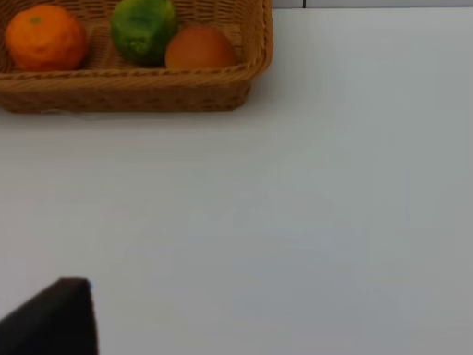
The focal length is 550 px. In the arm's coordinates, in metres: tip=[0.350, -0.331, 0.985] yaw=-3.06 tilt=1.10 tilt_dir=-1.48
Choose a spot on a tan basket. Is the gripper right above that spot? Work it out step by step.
Tan basket: at (136, 94)
Spot straight below the gripper: below the picture
Offset right in the picture ≈ -0.151 m
Offset up in the picture ≈ 0.330 m
Picture right, in the arm's axes = (cos(yaw), sin(yaw)) = (cos(-3.06), sin(-3.06)) = (-0.997, -0.082)
Picture up, in the arm's axes = (-sin(yaw), cos(yaw)) = (0.082, -0.997)
Move = offset right · picture right + offset up · picture up = -0.151 · (-0.997, -0.082) + 0.330 · (0.082, -0.997) = (0.178, -0.317) m
New position = tip + move = (0.350, -0.331) + (0.178, -0.317) = (0.528, -0.648) m
Length of the move = √(0.178² + (-0.317)²) = 0.364 m
Lined up (within 0.02 m)? 0.364 ≥ 0.02, so no
